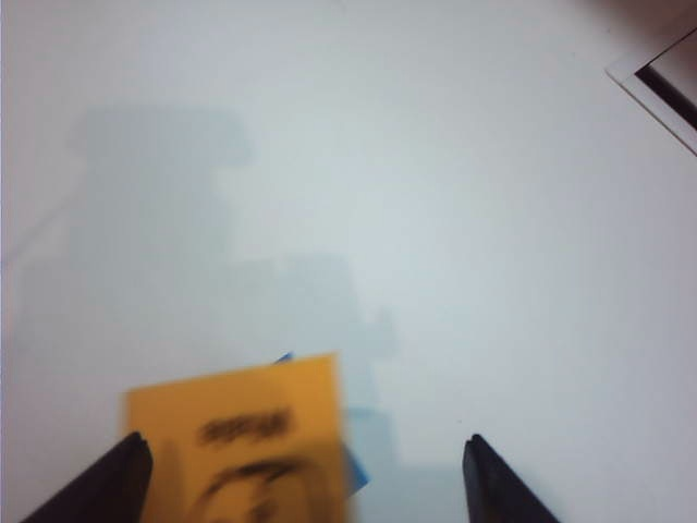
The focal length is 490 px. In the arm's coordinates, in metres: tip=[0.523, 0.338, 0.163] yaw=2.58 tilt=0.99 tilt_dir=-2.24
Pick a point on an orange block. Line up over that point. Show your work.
Orange block: pixel (245, 441)
Going straight down, the gripper lands at: (301, 458)
Error right in the image: about -0.014 m
Error up in the image: about 0.003 m
Image right, in the arm's axes = (cos(yaw), sin(yaw)) = (cos(2.58), sin(2.58)) = (-0.846, 0.533)
Image up, in the arm's axes = (-sin(yaw), cos(yaw)) = (-0.533, -0.846)
Move = error right * image right + error up * image up = -0.014 * (-0.846, 0.533) + 0.003 * (-0.533, -0.846) = (0.010, -0.010) m
New position = tip + move = (0.523, 0.338) + (0.010, -0.010) = (0.533, 0.328) m
Distance to move = sqrt(0.010^2 + (-0.010)^2) = 0.014 m
Lined up to begin with (within 0.02 m)? 0.014 < 0.02, so yes
